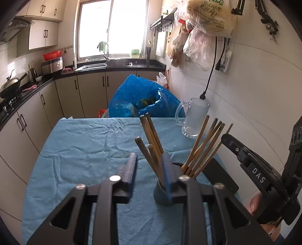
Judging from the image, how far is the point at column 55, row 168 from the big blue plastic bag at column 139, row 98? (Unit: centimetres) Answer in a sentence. The big blue plastic bag at column 139, row 98 lies at a distance from the point at column 55, row 168 of about 64.7 cm.
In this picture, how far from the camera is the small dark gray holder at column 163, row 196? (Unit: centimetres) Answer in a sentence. In this image, the depth of the small dark gray holder at column 163, row 196 is roughly 20.5 cm.
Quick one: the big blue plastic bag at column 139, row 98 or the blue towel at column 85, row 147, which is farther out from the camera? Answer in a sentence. Comparing the blue towel at column 85, row 147 with the big blue plastic bag at column 139, row 98, the object at greater depth is the big blue plastic bag.
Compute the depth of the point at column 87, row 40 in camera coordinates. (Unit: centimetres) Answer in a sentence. Measured from the camera, the point at column 87, row 40 is 129.5 cm away.
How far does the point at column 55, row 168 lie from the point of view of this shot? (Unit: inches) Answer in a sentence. The distance between the lens and the point at column 55, row 168 is 10.4 in.
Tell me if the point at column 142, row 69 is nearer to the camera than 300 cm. Yes
